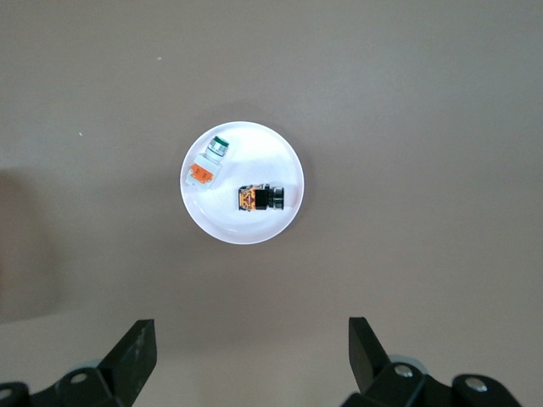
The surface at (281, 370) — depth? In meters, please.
0.578 m
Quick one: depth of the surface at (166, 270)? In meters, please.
0.544 m
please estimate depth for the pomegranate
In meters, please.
I don't see any pomegranate in this image.
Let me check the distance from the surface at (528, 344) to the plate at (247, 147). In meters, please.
0.575 m
